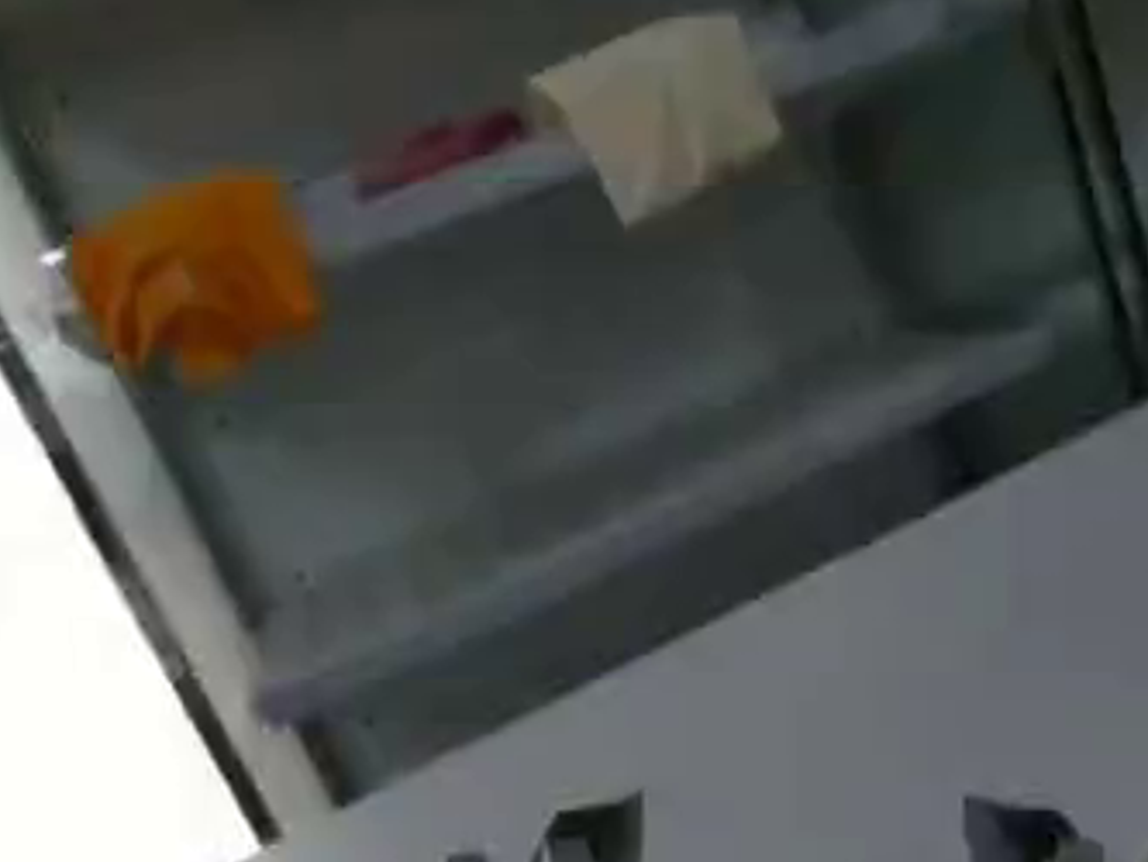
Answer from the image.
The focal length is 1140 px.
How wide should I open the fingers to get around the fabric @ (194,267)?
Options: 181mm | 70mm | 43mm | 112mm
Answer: 181mm
